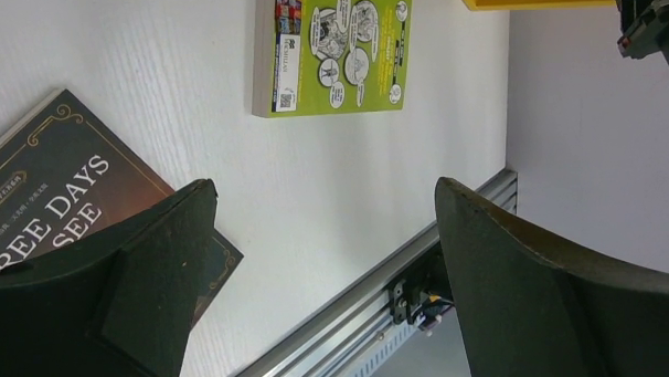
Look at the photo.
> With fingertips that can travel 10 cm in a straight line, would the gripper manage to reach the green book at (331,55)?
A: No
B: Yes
A: No
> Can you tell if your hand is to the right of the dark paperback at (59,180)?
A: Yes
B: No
A: Yes
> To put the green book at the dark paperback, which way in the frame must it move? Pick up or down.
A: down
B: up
A: down
